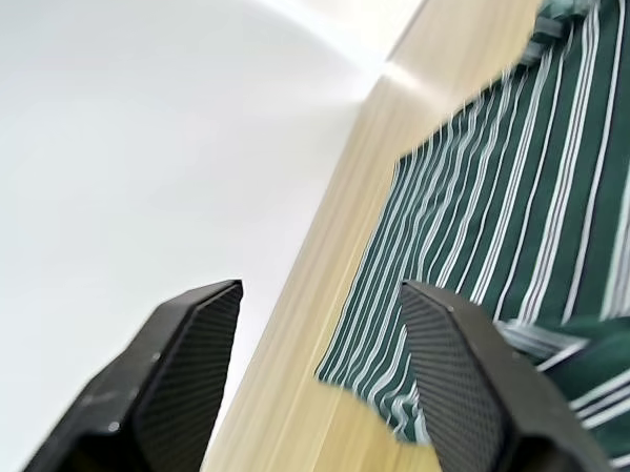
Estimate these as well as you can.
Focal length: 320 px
Work out how far pixel 44,203 is from the camera's viewpoint. (in millimetres)
approximately 597mm

Tell me the distance from the viewpoint to pixel 459,289. (in millimetres)
approximately 219mm

does pixel 221,49 sit closer to the lens than pixel 376,211 does
no

Guess how far pixel 75,75 is from the lens. (in millimetres)
approximately 652mm

How far back from the lens is pixel 144,147 in millimetres?
approximately 679mm

